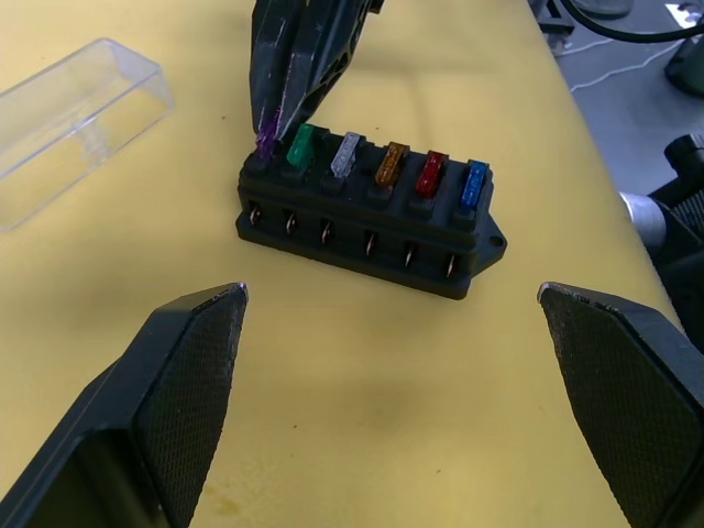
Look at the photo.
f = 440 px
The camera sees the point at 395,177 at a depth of sixteen centimetres.
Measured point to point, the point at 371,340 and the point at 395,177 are six centimetres apart.
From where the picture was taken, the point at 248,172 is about sixteen centimetres away.
